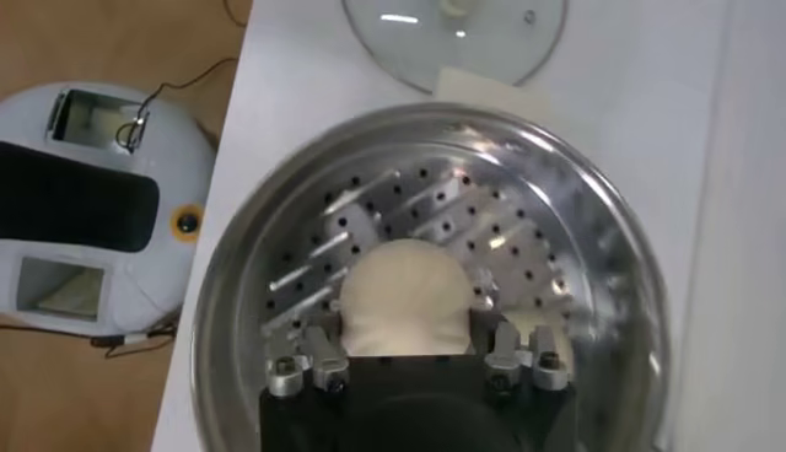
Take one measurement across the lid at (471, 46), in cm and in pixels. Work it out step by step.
Real size ≈ 23.7 cm
Edges: (364, 46), (554, 46)
Apparent size = 554 - 364 = 190 px
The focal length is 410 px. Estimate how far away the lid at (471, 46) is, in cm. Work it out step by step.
Distance = focal length × real size / apparent size = 410 × 23.7 / 190 = 51.1 cm
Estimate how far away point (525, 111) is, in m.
0.274
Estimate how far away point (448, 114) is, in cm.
25.3
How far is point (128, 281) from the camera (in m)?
0.898
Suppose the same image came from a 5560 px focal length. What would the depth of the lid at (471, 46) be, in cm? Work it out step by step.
Distance = focal length × real size / apparent size = 5560 × 23.7 / 190 = 693.5 cm
